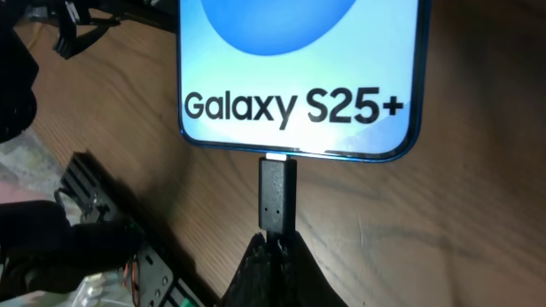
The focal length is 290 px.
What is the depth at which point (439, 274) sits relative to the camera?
240 mm

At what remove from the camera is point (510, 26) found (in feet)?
0.801

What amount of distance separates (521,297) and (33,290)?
1.321ft

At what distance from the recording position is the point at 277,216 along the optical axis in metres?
0.090

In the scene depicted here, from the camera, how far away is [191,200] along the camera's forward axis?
369 millimetres

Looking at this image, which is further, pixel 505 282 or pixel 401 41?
pixel 505 282

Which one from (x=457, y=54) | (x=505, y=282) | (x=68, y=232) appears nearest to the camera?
(x=505, y=282)

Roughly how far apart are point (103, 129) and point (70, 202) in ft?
0.417

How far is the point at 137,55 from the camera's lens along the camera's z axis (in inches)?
18.23

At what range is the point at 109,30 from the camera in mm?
511

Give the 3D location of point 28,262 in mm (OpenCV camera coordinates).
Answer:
(-223, 99, 257)

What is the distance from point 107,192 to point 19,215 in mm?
147

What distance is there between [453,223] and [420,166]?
5.3 centimetres

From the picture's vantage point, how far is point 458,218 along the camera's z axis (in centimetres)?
24.0

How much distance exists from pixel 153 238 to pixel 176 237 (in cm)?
3.1

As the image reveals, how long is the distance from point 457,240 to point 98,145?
1.677 ft

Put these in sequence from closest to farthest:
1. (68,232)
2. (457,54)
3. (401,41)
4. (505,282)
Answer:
(401,41) < (505,282) < (457,54) < (68,232)

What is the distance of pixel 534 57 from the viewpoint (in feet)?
0.766

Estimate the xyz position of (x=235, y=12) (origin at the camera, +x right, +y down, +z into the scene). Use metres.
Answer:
(-0.011, -0.041, 0.084)

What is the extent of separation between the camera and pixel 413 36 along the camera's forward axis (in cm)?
6.9

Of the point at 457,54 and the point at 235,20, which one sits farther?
the point at 457,54

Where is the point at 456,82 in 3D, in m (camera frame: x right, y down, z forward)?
(0.163, -0.063, 0.256)

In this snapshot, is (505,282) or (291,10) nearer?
(291,10)
